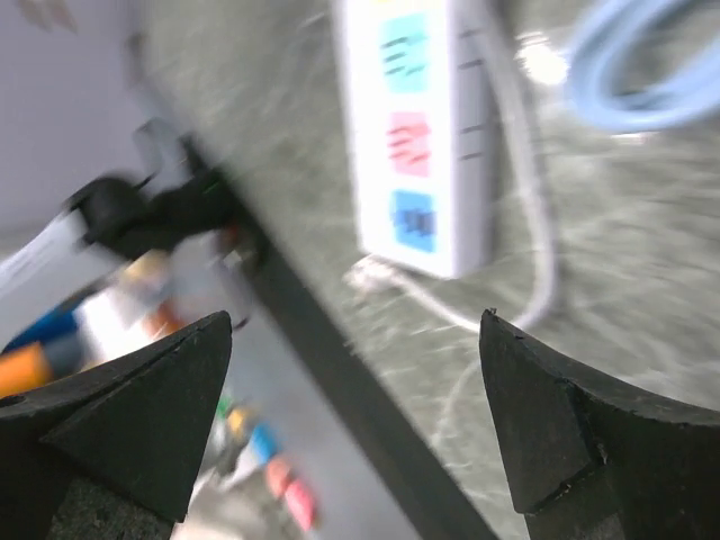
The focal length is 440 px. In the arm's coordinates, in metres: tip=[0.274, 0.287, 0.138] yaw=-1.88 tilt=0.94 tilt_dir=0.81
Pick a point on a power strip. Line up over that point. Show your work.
Power strip: pixel (416, 89)
Spot straight below the gripper: (554, 228)
Error right in the image ≈ -0.067 m
Error up in the image ≈ 0.059 m
Image right, in the arm's axes = (cos(yaw), sin(yaw)) = (cos(-1.88), sin(-1.88)) = (-0.304, -0.953)
Image up, in the arm's axes = (-sin(yaw), cos(yaw)) = (0.953, -0.304)
Move = error right × image right + error up × image up = -0.067 × (-0.304, -0.953) + 0.059 × (0.953, -0.304) = (0.077, 0.046) m
Goal = tip + move = (0.274, 0.287) + (0.077, 0.046) = (0.351, 0.333) m
Length of the move = √(0.077² + 0.046²) = 0.090 m
Lined up before moving (within 0.02 m)? 0.090 ≥ 0.02, so no
